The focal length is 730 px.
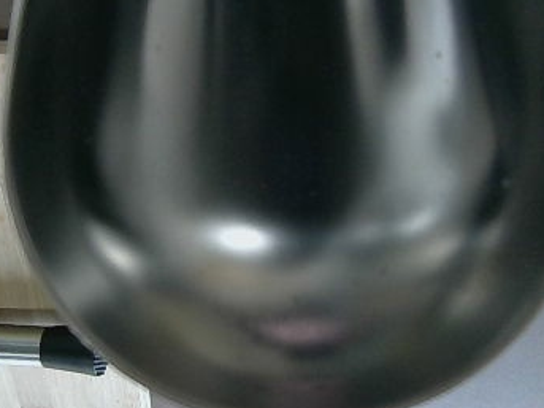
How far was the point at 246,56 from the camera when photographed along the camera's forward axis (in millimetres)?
115

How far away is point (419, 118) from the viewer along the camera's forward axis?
11.8 cm

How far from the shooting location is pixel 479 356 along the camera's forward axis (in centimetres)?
12.8

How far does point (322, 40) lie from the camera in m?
0.12

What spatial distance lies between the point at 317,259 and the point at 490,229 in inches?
1.17

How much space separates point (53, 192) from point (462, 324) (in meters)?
0.07

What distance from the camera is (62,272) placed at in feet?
0.38

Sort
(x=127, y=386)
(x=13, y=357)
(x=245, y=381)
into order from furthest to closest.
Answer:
(x=127, y=386)
(x=13, y=357)
(x=245, y=381)

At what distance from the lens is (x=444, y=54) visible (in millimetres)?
120

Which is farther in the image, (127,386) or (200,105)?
(127,386)

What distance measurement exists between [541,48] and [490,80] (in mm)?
12

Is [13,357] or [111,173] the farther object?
[13,357]

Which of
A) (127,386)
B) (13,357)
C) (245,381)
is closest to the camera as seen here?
(245,381)

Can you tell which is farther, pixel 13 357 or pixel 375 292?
pixel 13 357

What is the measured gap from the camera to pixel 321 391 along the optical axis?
0.11 m

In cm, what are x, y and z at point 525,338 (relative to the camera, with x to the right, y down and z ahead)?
(15.3, 8.2, 44.8)

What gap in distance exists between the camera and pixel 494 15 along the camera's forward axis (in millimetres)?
124

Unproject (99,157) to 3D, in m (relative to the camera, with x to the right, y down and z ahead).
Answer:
(-0.027, -0.007, 0.115)

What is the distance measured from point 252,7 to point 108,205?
38 mm

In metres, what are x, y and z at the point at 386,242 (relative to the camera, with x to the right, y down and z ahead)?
(0.018, 0.006, 0.117)

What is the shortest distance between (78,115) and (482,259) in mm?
70

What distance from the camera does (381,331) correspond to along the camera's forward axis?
4.64 inches

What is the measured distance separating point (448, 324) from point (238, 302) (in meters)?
0.04
